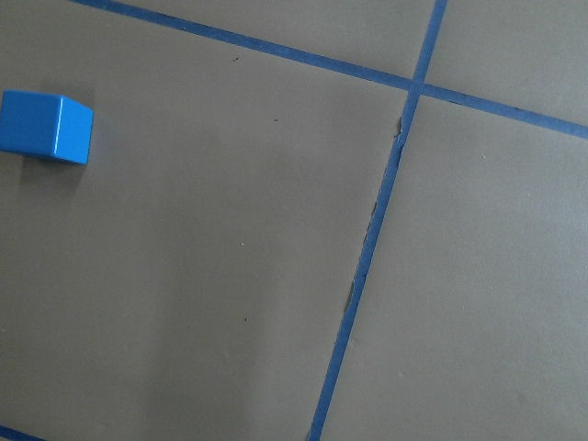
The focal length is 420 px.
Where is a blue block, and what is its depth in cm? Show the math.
Pixel: (48, 126)
Edges: (40, 157), (49, 94)
Apparent size = √((49 − 40)² + (157 − 94)²) = 64 px
Actual size ≈ 5.1 cm
Distance = focal length × actual size / apparent size = 420 × 5.1 / 64 = 33.5 cm
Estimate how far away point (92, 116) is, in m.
0.379
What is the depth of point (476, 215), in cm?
36.5
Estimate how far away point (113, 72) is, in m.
0.383
